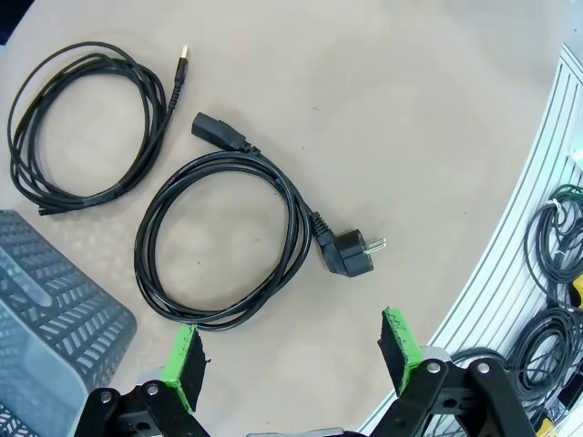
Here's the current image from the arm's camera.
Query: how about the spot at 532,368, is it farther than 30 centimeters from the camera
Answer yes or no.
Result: Yes
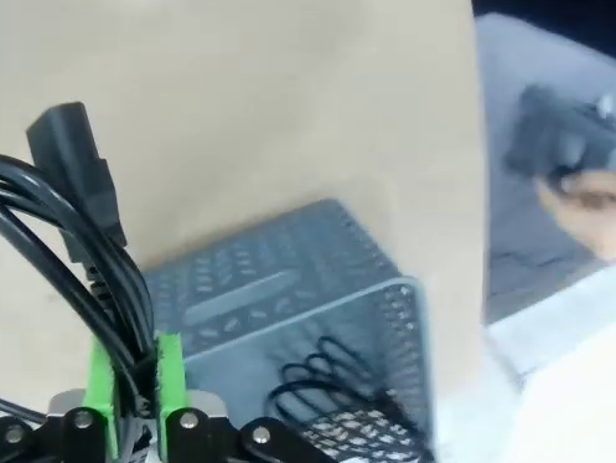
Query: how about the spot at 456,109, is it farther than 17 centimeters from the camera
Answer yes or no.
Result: Yes
